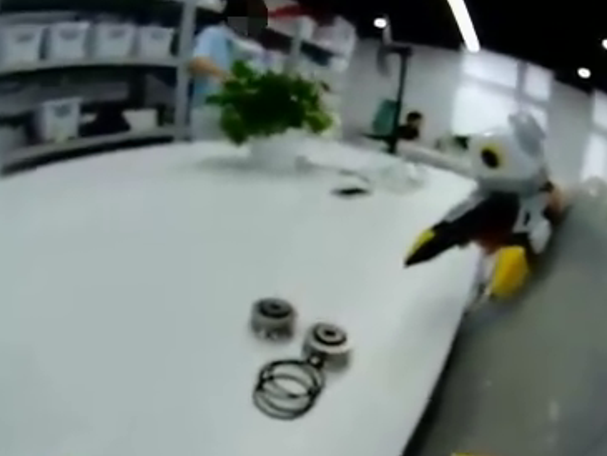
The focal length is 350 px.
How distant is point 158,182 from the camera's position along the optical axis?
0.748 metres

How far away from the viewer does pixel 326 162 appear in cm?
127.9

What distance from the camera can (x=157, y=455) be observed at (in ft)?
0.543

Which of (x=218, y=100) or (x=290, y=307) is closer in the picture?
(x=290, y=307)

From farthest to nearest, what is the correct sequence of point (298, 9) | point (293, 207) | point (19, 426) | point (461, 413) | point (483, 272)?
point (298, 9), point (293, 207), point (483, 272), point (461, 413), point (19, 426)

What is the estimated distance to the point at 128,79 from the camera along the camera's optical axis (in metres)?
2.518

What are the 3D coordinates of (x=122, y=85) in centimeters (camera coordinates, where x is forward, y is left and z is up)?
(249.5, 141.9, 125.7)

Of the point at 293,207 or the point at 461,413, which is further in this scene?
the point at 293,207

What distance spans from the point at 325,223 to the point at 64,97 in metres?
2.600

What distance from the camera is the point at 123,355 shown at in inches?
9.50

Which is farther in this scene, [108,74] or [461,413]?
[108,74]

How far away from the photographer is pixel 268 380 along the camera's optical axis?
0.803 feet

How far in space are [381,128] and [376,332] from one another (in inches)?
78.72

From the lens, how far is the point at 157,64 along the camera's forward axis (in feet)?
7.110

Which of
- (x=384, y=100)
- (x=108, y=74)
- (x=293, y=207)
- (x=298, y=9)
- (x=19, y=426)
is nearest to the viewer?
(x=19, y=426)

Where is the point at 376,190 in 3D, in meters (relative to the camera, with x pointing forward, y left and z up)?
(0.944, -0.198, 0.105)

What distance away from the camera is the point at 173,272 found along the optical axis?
1.237ft

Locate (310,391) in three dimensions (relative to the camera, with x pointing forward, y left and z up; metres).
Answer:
(0.238, -0.007, -0.118)

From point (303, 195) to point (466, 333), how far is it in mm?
482

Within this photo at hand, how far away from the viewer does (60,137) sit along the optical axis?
1.982 meters

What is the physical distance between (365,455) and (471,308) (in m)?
0.272

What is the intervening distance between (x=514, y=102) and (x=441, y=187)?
3878 mm

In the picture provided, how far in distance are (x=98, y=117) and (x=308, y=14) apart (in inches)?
109.05
